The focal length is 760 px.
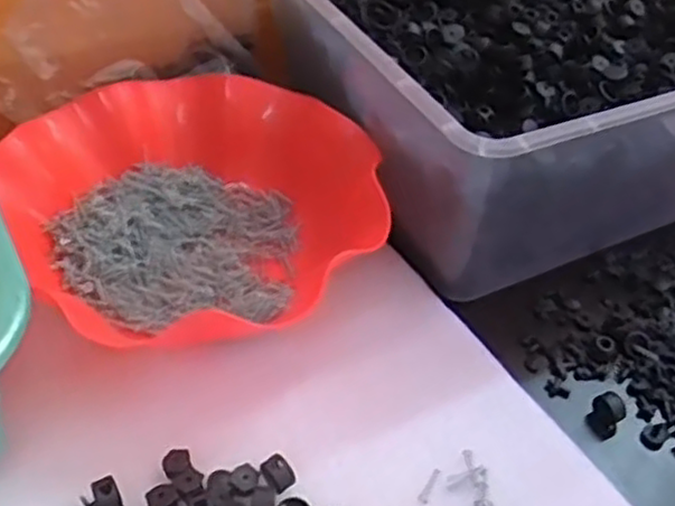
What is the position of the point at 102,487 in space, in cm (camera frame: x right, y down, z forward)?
(-10.6, 10.6, 35.5)

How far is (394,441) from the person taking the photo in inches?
15.31

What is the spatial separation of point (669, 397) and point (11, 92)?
459mm

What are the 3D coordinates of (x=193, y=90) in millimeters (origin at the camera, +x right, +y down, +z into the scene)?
(-97, -109, 518)

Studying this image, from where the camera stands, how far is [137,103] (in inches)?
20.19

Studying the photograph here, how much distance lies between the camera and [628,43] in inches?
20.67

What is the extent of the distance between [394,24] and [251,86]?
0.113m

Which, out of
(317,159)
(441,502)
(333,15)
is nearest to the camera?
(441,502)

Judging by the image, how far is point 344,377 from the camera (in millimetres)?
420

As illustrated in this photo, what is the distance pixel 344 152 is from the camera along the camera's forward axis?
48.5cm

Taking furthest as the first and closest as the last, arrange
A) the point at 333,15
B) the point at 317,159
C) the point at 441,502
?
the point at 317,159 → the point at 333,15 → the point at 441,502

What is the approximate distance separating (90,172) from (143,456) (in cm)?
19.5

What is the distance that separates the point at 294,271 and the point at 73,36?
203mm

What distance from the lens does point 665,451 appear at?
0.407m

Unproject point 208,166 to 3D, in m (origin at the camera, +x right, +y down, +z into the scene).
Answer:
(-0.087, -0.059, 0.523)

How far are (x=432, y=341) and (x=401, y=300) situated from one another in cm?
3.5

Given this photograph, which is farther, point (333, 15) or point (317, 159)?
point (317, 159)

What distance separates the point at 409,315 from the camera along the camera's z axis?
0.452 metres

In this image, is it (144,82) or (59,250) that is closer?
(59,250)

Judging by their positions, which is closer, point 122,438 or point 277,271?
point 122,438

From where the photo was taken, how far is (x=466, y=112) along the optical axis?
49.4 cm

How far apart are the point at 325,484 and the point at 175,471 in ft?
0.235

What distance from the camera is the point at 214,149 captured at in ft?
1.715
